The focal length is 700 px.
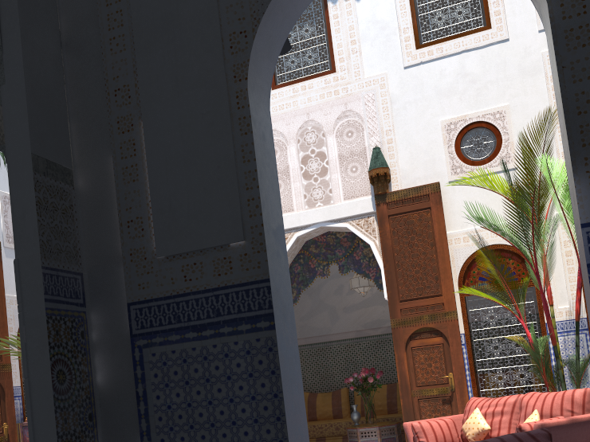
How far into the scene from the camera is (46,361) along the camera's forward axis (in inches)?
62.5

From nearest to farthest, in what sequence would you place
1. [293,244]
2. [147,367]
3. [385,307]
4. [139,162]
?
[147,367] → [139,162] → [293,244] → [385,307]

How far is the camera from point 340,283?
29.0 feet

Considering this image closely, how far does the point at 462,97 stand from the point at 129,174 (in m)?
4.97

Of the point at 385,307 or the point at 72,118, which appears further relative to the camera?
the point at 385,307

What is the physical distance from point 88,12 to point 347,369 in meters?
7.09

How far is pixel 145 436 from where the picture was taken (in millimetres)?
1783

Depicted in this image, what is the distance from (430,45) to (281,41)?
5.05 m

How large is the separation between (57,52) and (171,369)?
3.18ft

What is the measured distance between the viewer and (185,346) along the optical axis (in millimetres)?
1792

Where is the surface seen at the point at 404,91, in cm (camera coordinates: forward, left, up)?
(662, -97, 114)

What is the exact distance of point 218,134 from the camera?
1862mm

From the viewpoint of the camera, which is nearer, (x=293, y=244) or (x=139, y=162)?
(x=139, y=162)

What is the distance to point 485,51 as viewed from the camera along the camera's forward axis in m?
6.45

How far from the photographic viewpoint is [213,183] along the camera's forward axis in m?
1.84

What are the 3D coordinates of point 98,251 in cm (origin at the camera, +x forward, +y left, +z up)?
(194, 55, -8)

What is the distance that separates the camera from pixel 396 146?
6543 mm

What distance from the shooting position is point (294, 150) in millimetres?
6852

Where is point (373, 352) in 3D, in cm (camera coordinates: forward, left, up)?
(856, -97, -162)

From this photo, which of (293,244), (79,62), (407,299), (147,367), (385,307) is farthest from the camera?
(385,307)

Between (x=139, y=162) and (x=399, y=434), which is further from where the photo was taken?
(x=399, y=434)

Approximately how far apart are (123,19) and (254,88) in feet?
1.76

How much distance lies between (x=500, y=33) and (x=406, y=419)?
3416 millimetres
